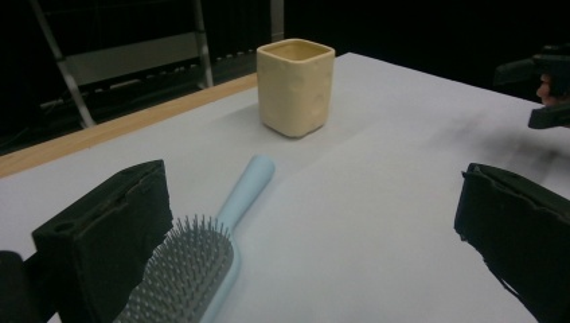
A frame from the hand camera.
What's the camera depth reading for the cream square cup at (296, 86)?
~35.9 cm
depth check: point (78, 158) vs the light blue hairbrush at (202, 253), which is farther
Point (78, 158)
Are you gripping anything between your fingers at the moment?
No, my fingers are apart and there is nothing gripped between them.
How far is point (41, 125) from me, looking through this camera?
~149.5 cm
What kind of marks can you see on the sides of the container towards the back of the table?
Shallow, rounded dimples
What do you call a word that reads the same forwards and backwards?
A word that reads the same forwards and backwards is called a palindrome.
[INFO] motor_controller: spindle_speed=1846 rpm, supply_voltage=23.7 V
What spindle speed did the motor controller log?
The motor controller logged a spindle speed of 1846 rpm.
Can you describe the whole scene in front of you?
A white table with a wooden edge holds a light blue hairbrush and a cream, square-shaped cup. My dark gripper fingers are at the left and right, and another dark gripper-like object is at the upper right. The background is dark, with a pale metal frame at the upper left.
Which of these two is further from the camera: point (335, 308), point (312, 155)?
Point (312, 155)
